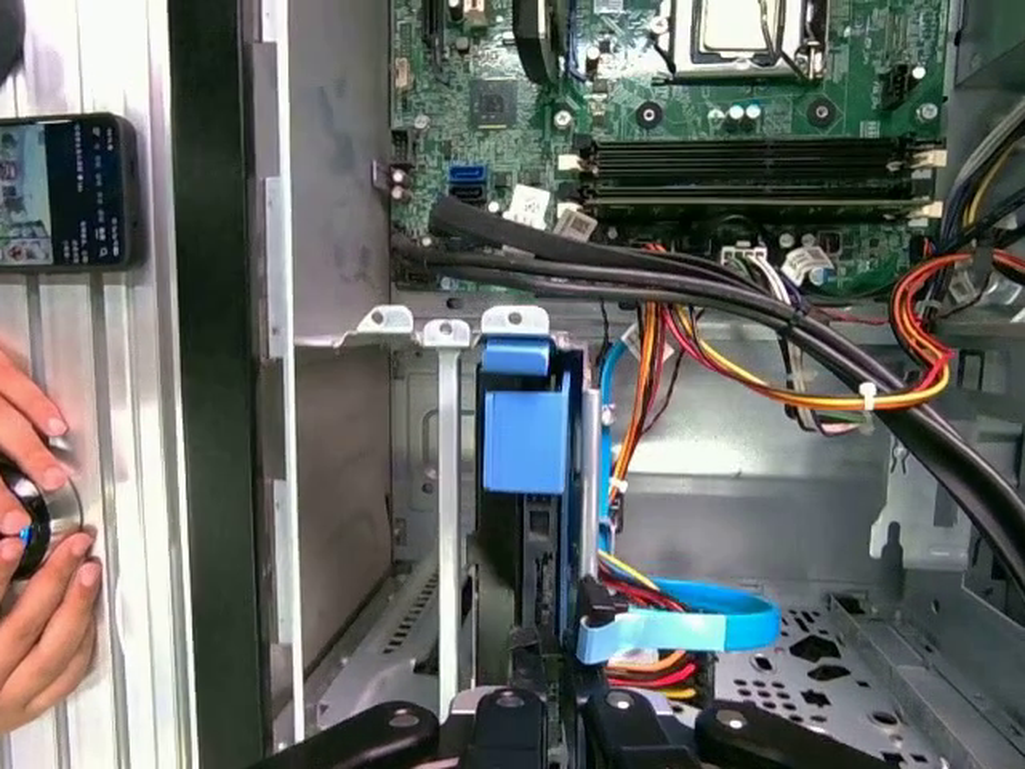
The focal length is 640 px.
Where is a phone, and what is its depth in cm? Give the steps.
Location: (69, 191)
Opposite edges: (70, 115), (75, 272)
Span in pixels = √((75 − 70)² + (272 − 115)²) = 157 px
Physical span ≈ 8.0 cm
Depth = focal length × physical span ÷ span in pixels = 640 × 8.0 ÷ 157 = 32.6 cm
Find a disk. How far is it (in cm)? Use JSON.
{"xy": [537, 531], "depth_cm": 17.2}
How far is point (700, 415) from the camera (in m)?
0.31
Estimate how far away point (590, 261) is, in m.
0.23
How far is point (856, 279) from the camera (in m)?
0.28
